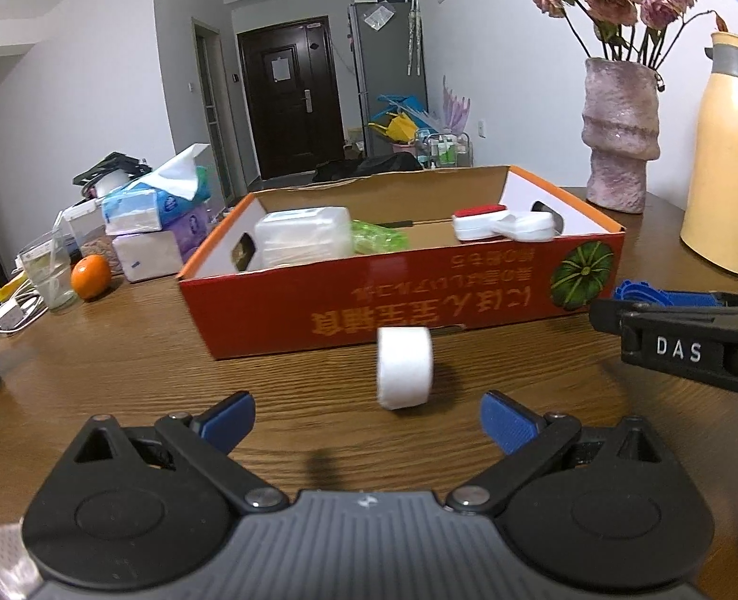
What's the depth to the point at column 269, row 119 (feet)? Its depth is about 13 feet.
Depth of the point at column 478, row 62 from the viewer (feet)? 5 feet, roughly.
distance camera the point at column 219, row 258
Answer in feet. 1 foot or so.
Work out how much farther the point at column 326, row 94 lies from the camera than the point at column 636, row 298 does. Answer in feet. by 12 feet
In this photo, does the point at column 490, row 38 lie less than 2 feet from the point the shot was taken from? Write 1 for yes and 0 for no. 0
How long would a straight line from the point at column 269, row 119 to the point at column 326, row 94 be (feet)? Roughly 3 feet in a straight line.
